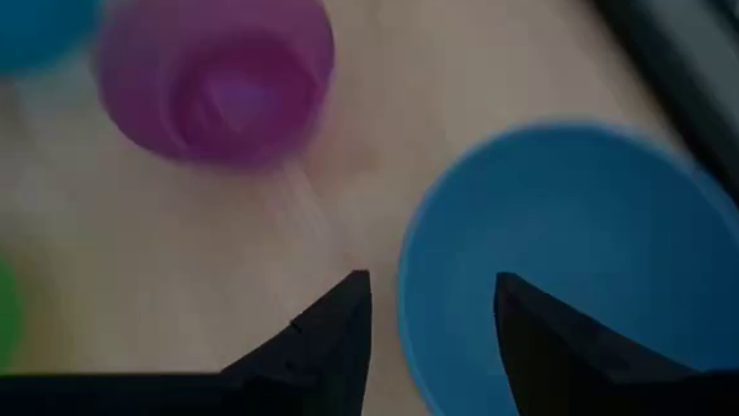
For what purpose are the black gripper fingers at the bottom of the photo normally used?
Grasping and holding objects.
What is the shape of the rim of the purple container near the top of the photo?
The rim of the purple container is round.
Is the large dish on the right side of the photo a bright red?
No, it is blue.
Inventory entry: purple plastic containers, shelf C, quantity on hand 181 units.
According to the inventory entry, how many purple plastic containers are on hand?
The inventory entry records 181 units on hand.
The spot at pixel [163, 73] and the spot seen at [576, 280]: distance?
Estimated: 260 mm.
